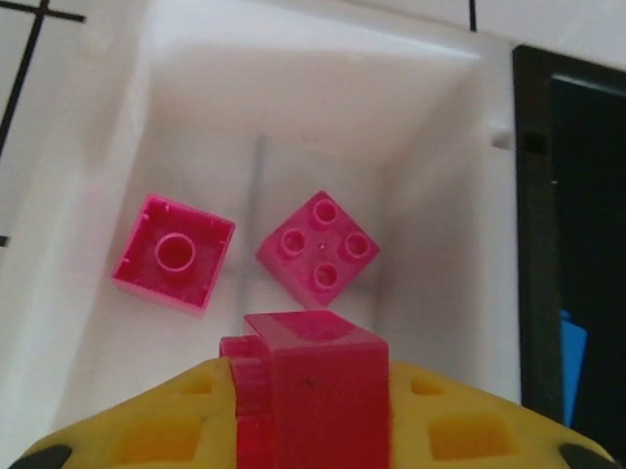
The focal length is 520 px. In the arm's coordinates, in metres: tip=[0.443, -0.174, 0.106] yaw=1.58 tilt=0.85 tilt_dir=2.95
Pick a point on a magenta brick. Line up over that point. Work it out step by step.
Magenta brick: at (314, 364)
Spot straight below the gripper: (300, 391)
Offset right in the image ≈ -0.004 m
Offset up in the image ≈ 0.003 m
Image right, in the arm's axes = (cos(yaw), sin(yaw)) = (cos(1.58), sin(1.58)) = (-0.009, 1.000)
Image up, in the arm's axes = (-sin(yaw), cos(yaw)) = (-1.000, -0.009)
Move = offset right × image right + offset up × image up = -0.004 × (-0.009, 1.000) + 0.003 × (-1.000, -0.009) = (-0.003, -0.004) m
Goal = tip + move = (0.443, -0.174) + (-0.003, -0.004) = (0.440, -0.178) m
Distance to move = √((-0.003)² + (-0.004)²) = 0.005 m
Lined up before the move (within 0.02 m)? 0.005 < 0.02, so yes
